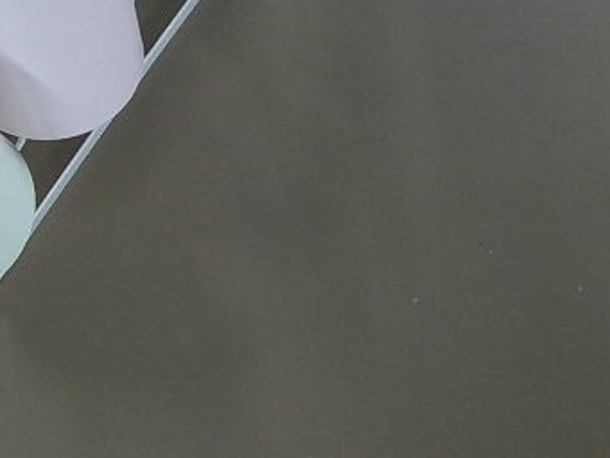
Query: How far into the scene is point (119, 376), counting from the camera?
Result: 38.7 centimeters
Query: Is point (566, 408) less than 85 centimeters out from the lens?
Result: yes
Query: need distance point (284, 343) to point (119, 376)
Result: 8.0 centimeters
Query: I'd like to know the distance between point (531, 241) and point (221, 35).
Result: 18.8 centimeters
